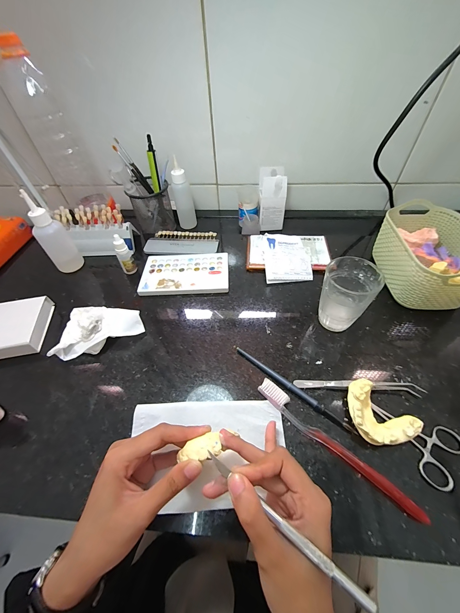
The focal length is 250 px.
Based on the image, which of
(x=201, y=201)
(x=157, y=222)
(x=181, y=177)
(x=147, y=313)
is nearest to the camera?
(x=147, y=313)

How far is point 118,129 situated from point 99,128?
0.149ft

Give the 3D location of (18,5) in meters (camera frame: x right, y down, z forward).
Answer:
(-0.341, -0.486, 0.401)

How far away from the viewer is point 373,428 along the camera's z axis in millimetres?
271

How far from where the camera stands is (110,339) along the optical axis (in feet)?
1.206

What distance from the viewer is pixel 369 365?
0.326 metres

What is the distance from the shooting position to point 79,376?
0.335 m

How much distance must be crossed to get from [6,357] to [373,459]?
1.618ft

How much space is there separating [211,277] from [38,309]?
10.76 inches

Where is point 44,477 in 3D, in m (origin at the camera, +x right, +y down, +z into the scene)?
(-0.195, 0.180, 0.261)

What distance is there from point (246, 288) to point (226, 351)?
128 millimetres

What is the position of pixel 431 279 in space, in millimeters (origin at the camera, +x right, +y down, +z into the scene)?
(264, -35, 325)

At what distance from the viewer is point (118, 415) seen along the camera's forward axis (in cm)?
30.5

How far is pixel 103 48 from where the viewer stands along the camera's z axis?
0.523 metres

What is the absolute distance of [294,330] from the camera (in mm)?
370

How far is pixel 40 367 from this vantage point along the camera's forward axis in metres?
0.351

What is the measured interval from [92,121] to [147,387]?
63.2 cm

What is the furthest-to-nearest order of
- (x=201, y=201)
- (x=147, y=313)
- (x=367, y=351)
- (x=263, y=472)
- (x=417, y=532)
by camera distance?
(x=201, y=201) > (x=147, y=313) > (x=367, y=351) > (x=417, y=532) > (x=263, y=472)

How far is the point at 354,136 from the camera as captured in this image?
631mm

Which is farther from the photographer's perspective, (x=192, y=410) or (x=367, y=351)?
(x=367, y=351)

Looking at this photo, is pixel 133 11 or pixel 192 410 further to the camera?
pixel 133 11

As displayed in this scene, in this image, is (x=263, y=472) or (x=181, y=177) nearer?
(x=263, y=472)

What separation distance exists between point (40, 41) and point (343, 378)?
2.490 feet
